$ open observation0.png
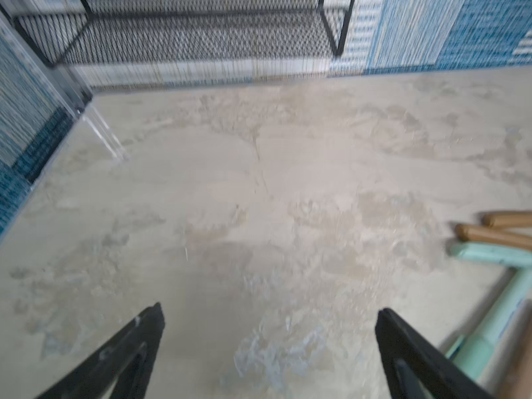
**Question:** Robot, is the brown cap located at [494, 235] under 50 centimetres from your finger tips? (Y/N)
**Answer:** Y

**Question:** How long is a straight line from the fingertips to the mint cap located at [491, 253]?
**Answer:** 20.9 centimetres

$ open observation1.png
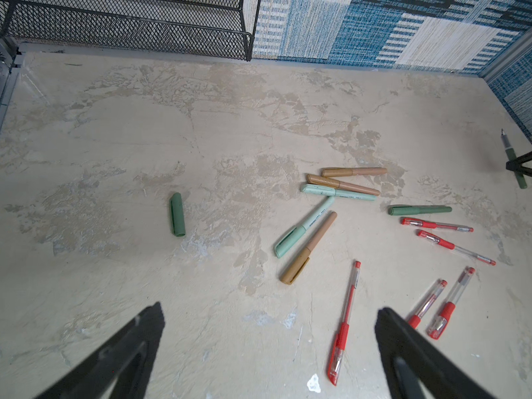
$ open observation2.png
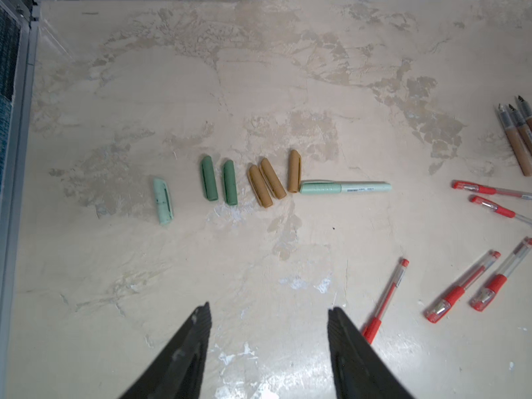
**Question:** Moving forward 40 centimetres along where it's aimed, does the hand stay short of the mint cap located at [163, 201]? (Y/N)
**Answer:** N

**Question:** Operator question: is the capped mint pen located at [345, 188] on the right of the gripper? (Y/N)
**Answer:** Y

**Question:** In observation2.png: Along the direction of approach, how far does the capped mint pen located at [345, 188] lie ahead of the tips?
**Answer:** 22.2 centimetres

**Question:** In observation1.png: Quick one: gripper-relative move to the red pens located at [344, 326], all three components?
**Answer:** 10.4 centimetres right / 19.2 centimetres down / 12.7 centimetres forward

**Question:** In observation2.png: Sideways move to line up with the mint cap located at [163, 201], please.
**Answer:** 13.0 centimetres left

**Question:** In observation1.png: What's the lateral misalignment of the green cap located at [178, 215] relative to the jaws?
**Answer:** 12.0 centimetres left

